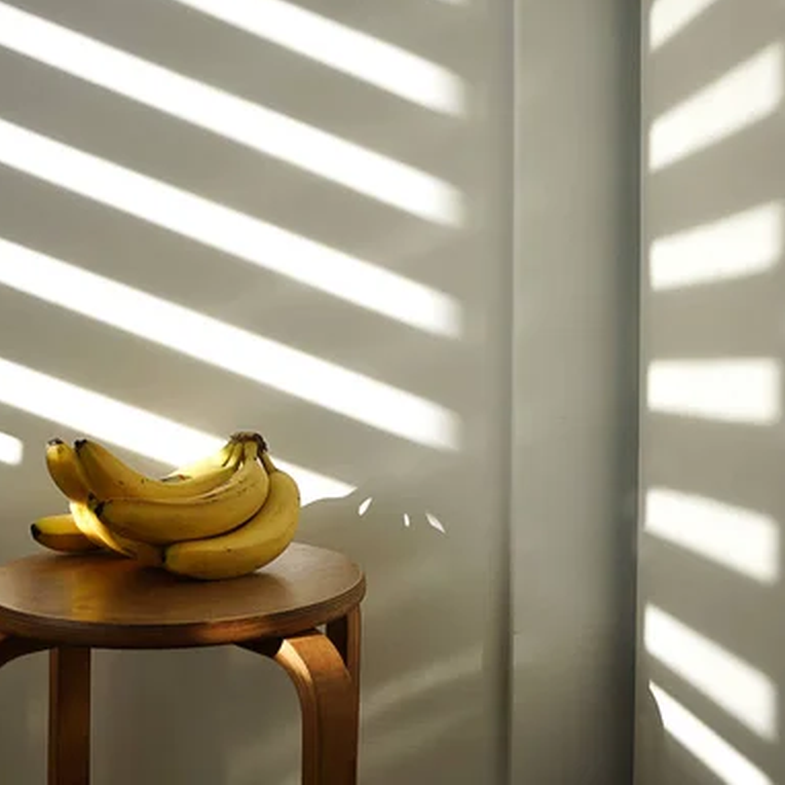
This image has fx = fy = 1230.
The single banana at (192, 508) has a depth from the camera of 111.6 cm.
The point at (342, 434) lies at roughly 140.2 cm from the camera.
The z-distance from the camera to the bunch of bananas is 110.8 cm.
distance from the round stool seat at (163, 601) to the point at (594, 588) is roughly 55.5 cm
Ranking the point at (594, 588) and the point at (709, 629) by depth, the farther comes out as the point at (594, 588).
